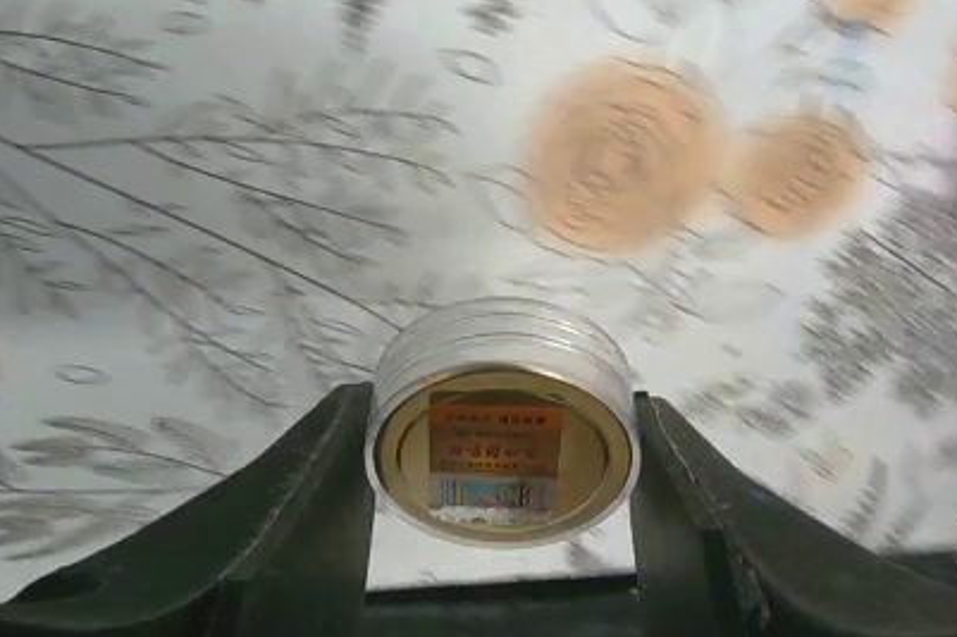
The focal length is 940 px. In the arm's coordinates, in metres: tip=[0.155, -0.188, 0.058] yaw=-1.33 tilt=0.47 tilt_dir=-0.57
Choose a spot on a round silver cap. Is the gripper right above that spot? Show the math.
Round silver cap: pixel (502, 430)
Going straight down, the gripper lands at: (504, 417)
Offset right in the picture ≈ -0.006 m
Offset up in the picture ≈ 0.011 m
Picture right, in the arm's axes = (cos(yaw), sin(yaw)) = (cos(-1.33), sin(-1.33)) = (0.238, -0.971)
Picture up, in the arm's axes = (-sin(yaw), cos(yaw)) = (0.971, 0.238)
Move = offset right · picture right + offset up · picture up = -0.006 · (0.238, -0.971) + 0.011 · (0.971, 0.238) = (0.009, 0.008) m
Target = tip + move = (0.155, -0.188) + (0.009, 0.008) = (0.164, -0.180) m
Distance to move = √(0.009² + 0.008²) = 0.012 m
Lined up (within 0.02 m)? 0.012 < 0.02, so yes
